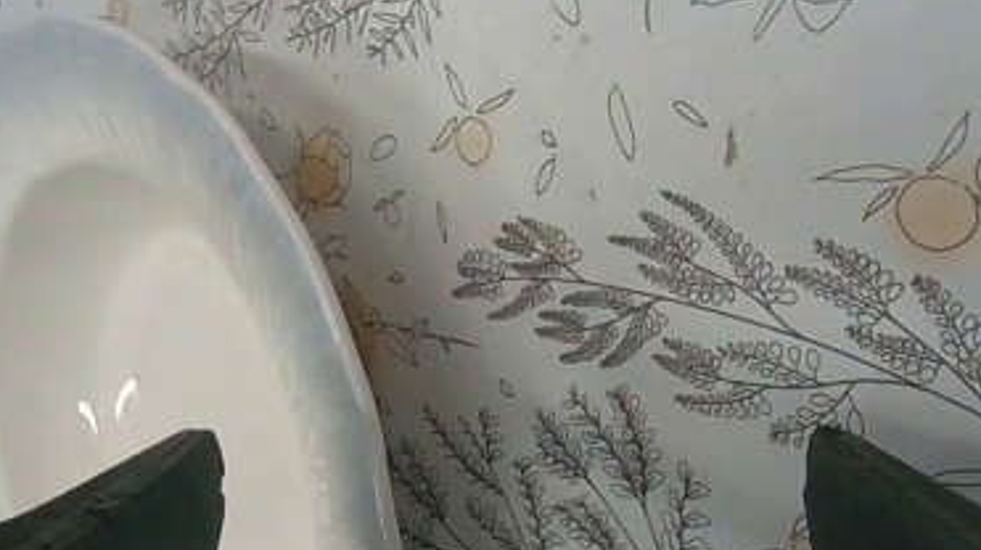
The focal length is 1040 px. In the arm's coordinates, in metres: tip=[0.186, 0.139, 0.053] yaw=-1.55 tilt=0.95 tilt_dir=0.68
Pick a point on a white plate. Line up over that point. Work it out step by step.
White plate: at (117, 286)
Where the gripper would land: (672, 396)
Gap right in the picture ≈ -0.167 m
Gap up in the picture ≈ 0.004 m
Picture right, in the arm's axes = (cos(yaw), sin(yaw)) = (cos(-1.55), sin(-1.55)) = (0.021, -1.000)
Picture up, in the arm's axes = (-sin(yaw), cos(yaw)) = (1.000, 0.021)
Move = gap right * picture right + gap up * picture up = -0.167 * (0.021, -1.000) + 0.004 * (1.000, 0.021) = (0.000, 0.167) m
New position = tip + move = (0.186, 0.139) + (0.000, 0.167) = (0.186, 0.306) m
Distance to move = sqrt(0.000^2 + 0.167^2) = 0.167 m
Lined up before moving (within 0.02 m)? 0.167 >= 0.02, so no
